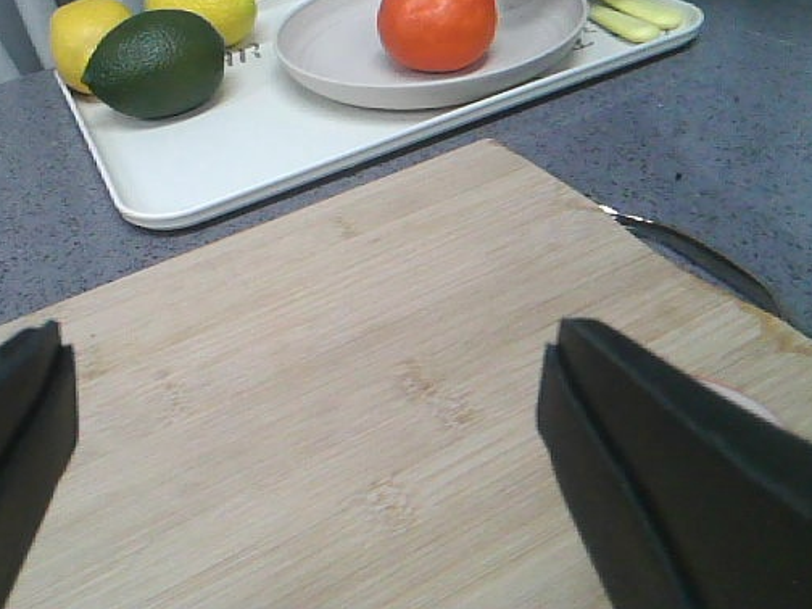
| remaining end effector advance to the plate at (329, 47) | 44.8 cm |
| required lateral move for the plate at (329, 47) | right |
